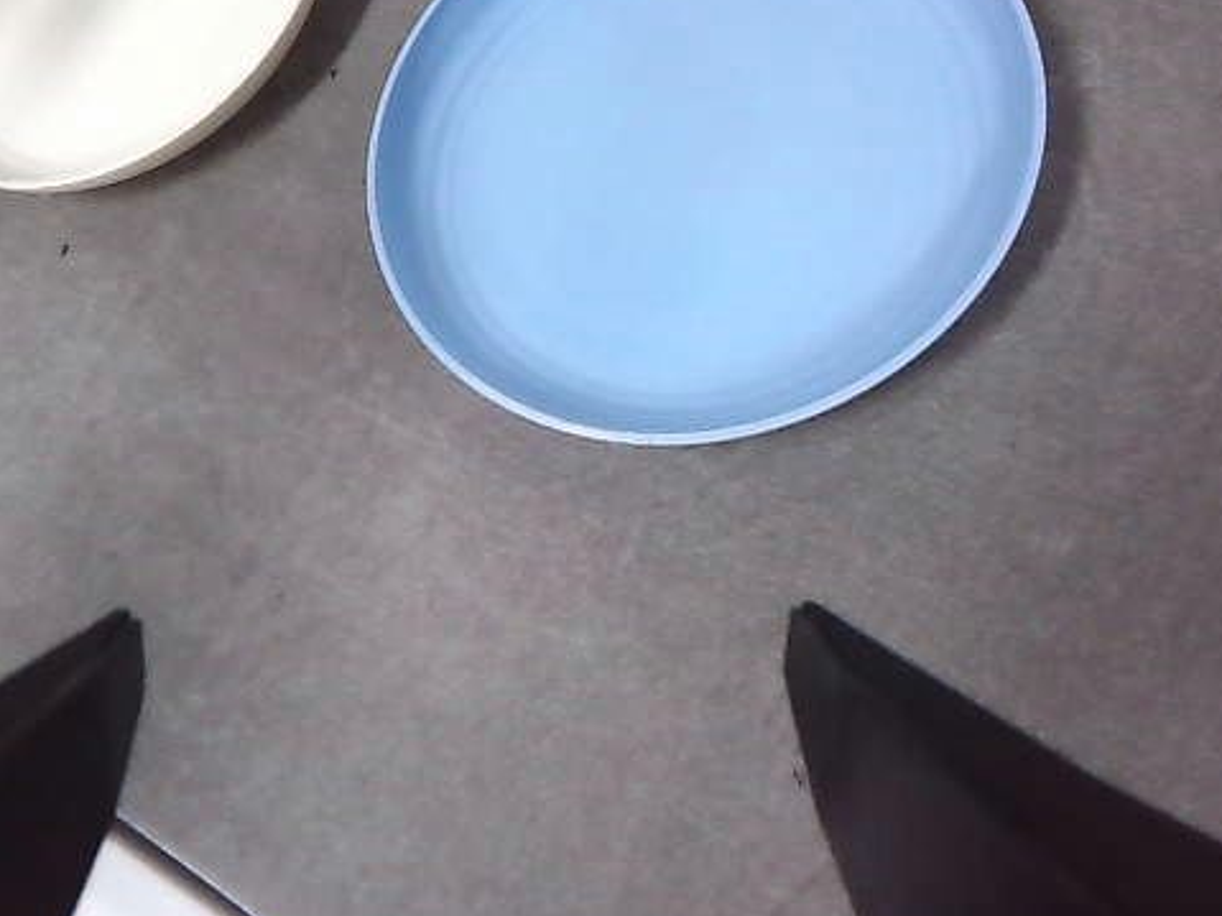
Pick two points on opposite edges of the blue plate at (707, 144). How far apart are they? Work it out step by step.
Physical size: about 19.8 cm
Opposite edges: (371, 146), (1042, 146)
Size in pixels = 1042 - 371 = 671 px
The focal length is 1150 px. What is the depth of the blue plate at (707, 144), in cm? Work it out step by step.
Depth = focal length * physical size / size in pixels = 1150 * 19.8 / 671 = 33.9 cm
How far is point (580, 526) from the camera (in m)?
0.341
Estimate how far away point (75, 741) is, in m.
0.104
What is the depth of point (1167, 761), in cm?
27.6
